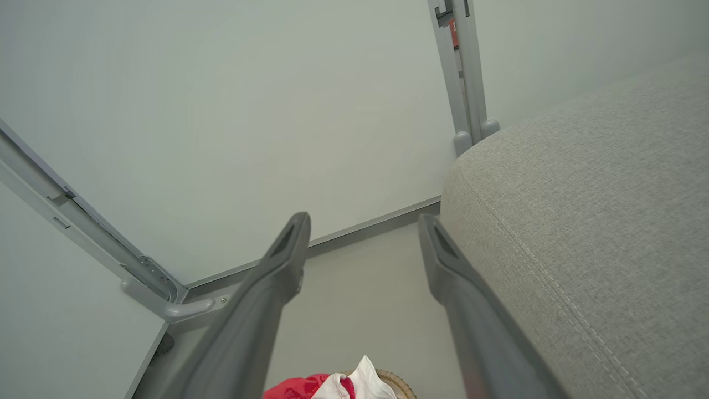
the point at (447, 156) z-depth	666mm
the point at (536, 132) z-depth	326mm
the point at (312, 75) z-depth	574mm
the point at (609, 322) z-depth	161mm
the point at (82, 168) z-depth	638mm
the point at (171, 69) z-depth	551mm
